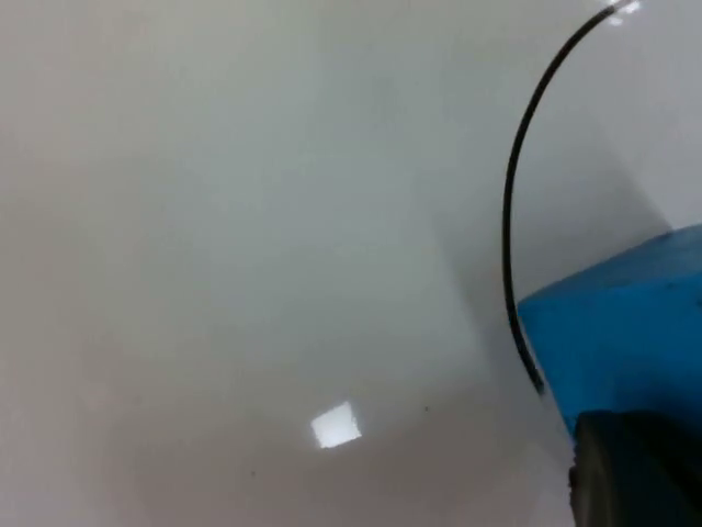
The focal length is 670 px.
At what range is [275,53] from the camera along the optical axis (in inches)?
5.37

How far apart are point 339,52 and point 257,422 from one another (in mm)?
77

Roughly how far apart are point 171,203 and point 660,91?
0.122 m

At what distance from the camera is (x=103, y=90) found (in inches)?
4.90

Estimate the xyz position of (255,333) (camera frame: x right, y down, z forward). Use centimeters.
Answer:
(-1.9, 1.1, 12.6)

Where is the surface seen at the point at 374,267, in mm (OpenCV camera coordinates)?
(4, -2, 136)

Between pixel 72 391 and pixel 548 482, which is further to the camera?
pixel 548 482

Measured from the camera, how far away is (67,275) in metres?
0.118

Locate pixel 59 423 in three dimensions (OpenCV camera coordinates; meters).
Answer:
(-0.049, 0.025, 0.114)

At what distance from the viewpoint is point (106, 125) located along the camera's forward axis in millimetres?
124

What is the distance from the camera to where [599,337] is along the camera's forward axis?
0.119m

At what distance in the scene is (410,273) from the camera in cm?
13.8

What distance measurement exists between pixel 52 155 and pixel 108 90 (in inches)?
0.62

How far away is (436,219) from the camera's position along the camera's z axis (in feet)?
0.466

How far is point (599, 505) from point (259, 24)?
10.8cm

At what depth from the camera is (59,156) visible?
0.120 metres

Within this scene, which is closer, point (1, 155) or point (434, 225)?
point (1, 155)

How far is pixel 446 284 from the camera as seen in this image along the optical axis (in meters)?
0.140

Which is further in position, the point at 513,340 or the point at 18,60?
the point at 513,340

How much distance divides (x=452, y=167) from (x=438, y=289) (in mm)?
27

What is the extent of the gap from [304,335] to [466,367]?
0.035 metres
